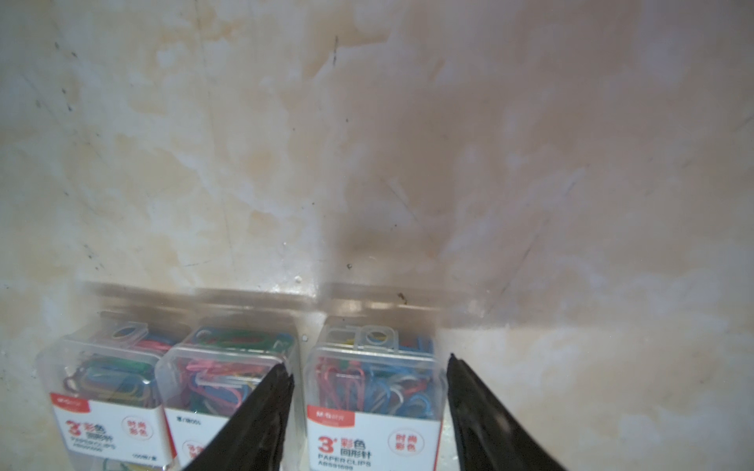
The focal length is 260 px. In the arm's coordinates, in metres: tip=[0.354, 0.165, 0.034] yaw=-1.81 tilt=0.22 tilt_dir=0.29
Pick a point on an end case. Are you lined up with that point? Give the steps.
End case: at (375, 391)
Where the gripper would land: (370, 373)
Error right in the picture ≈ 0.003 m
Error up in the picture ≈ -0.007 m
Picture right, in the arm's axes = (cos(yaw), sin(yaw)) = (cos(-1.81), sin(-1.81)) = (-0.237, -0.972)
Picture up, in the arm's axes = (-sin(yaw), cos(yaw)) = (0.972, -0.237)
Move = error right × picture right + error up × picture up = 0.003 × (-0.237, -0.972) + (-0.007) × (0.972, -0.237) = (-0.008, -0.001) m
Target = tip + move = (0.354, 0.165) + (-0.008, -0.001) = (0.346, 0.164) m
Length of the move = √((-0.008)² + (-0.001)²) = 0.008 m
Lined up (within 0.02 m)? 0.008 < 0.02, so yes
